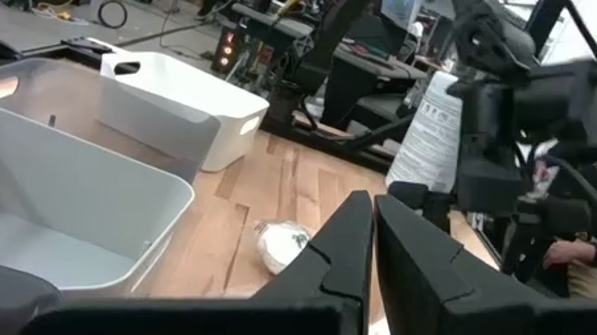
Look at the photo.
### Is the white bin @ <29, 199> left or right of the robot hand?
Left.

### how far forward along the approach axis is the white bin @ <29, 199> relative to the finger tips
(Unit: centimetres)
24.0 centimetres.

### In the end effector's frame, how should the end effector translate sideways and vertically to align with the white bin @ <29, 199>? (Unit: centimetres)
Left by 28.4 centimetres, down by 12.8 centimetres.

